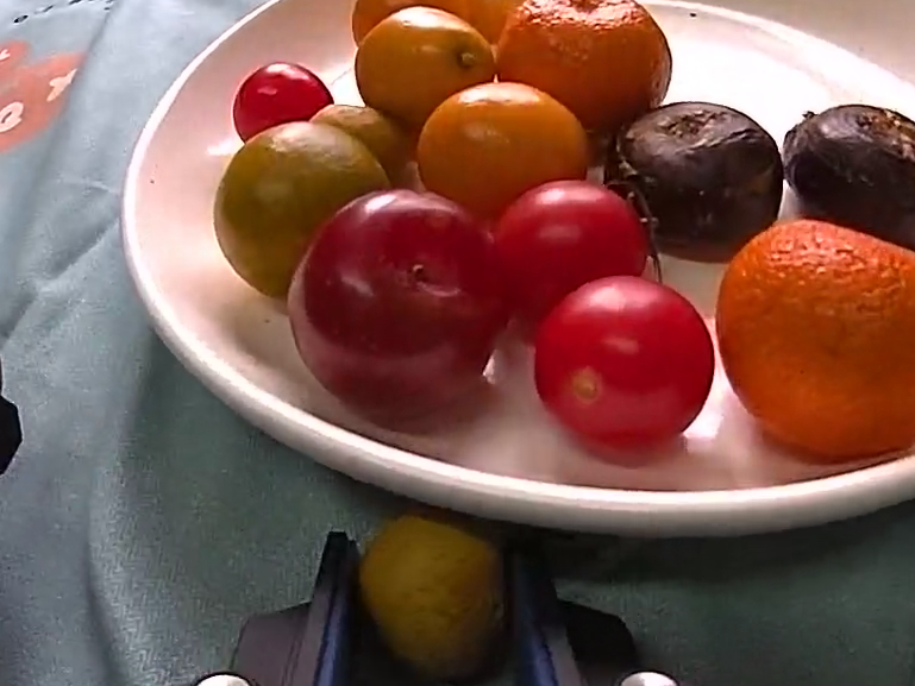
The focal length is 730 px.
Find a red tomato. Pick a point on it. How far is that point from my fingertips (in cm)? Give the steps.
Where the fingertips would meet: at (443, 572), depth ≈ 12.9 cm
Red tomato: at (622, 353), depth ≈ 11.1 cm
Ahead = object depth - fingertip depth = 11.1 - 12.9 = -1.8 cm
Right of the fingertips ≈ 2.7 cm
Down from the fingertips ≈ -3.9 cm
Distance = sqrt(ahead^2 + right^2 + down^2) = sqrt((-1.8)^2 + 2.7^2 + (-3.9)^2) = 5.1 cm
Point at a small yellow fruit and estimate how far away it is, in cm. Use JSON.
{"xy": [431, 579], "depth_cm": 10.8}
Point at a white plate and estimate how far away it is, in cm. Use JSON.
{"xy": [775, 26], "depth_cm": 21.2}
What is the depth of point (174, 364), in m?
0.166
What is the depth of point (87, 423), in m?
0.161
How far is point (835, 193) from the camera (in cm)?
14.2
